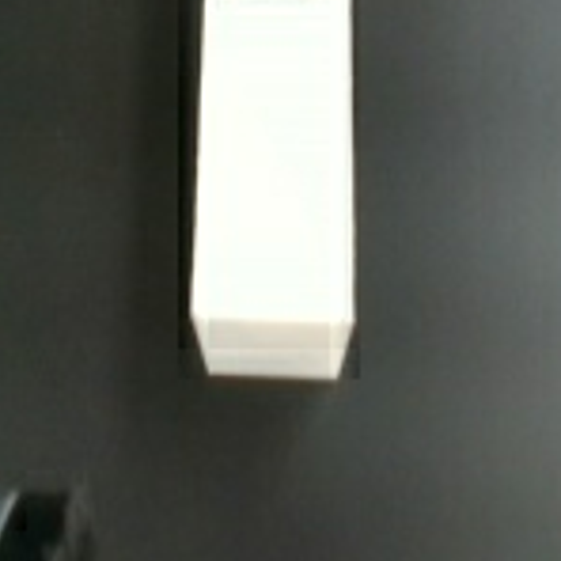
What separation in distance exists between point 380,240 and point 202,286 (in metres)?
0.052

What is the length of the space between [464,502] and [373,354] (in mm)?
28

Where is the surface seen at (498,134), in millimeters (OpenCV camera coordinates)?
(57, -21, 153)

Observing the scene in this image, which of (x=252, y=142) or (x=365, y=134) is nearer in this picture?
(x=252, y=142)

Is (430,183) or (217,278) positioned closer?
(217,278)

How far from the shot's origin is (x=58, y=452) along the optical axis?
14.0cm

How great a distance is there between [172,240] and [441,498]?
73 millimetres

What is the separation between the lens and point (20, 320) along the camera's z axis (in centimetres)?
14.6

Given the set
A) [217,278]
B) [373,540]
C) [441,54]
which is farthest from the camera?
[441,54]

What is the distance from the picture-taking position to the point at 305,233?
11.7 centimetres

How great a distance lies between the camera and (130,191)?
151 mm

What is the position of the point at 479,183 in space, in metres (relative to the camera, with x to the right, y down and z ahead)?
(0.051, -0.014, 0.151)

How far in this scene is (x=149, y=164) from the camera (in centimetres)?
15.2

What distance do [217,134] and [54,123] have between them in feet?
0.185

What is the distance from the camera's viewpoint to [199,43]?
15.8 centimetres

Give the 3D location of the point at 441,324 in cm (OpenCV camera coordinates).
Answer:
(3.9, 0.6, 14.5)

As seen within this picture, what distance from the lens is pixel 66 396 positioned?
14.3 centimetres

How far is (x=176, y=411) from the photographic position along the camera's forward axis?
0.465 feet

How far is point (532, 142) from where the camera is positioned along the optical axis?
0.501 ft

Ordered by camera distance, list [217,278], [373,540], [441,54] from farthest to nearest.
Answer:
[441,54] → [373,540] → [217,278]

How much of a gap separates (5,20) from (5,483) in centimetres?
6.8

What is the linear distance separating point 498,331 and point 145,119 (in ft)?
0.306

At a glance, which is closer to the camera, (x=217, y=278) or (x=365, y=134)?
(x=217, y=278)
